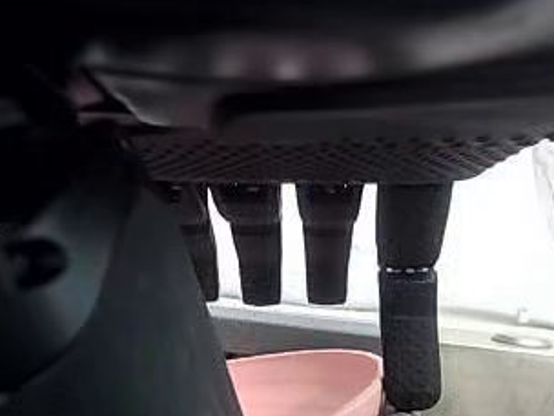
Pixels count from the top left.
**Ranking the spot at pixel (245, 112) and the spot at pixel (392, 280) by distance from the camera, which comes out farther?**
The spot at pixel (392, 280).

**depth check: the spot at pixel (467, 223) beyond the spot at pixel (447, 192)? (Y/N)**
Y.

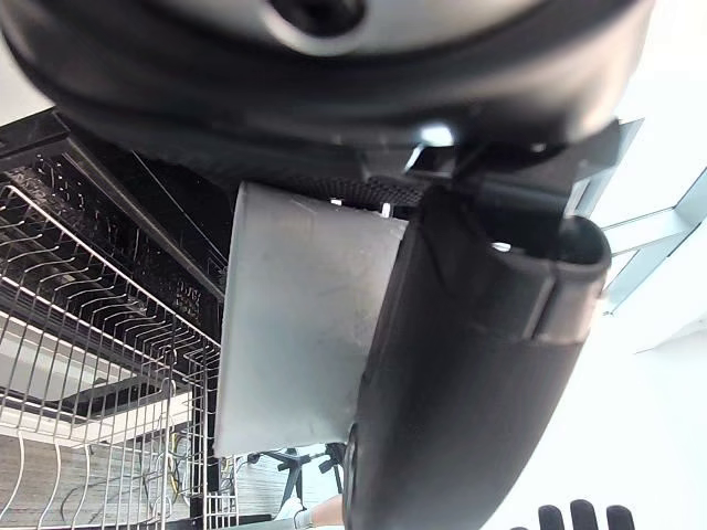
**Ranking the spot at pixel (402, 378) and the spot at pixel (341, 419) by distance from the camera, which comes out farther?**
The spot at pixel (341, 419).

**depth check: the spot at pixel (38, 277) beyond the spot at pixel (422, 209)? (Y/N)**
Y.

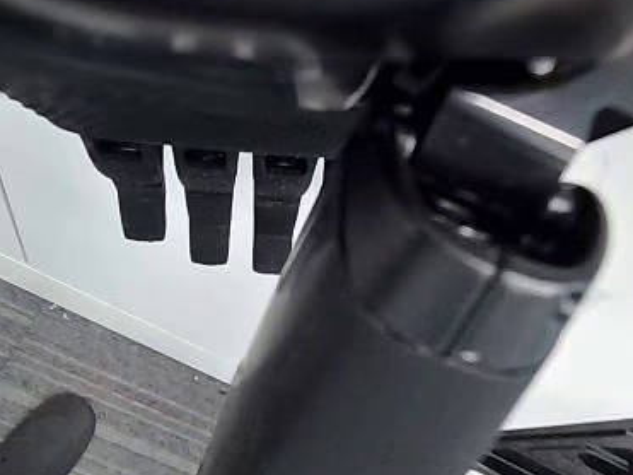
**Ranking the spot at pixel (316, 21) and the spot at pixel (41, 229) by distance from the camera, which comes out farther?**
The spot at pixel (41, 229).

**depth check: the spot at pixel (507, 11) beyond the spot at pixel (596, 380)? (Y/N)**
N.

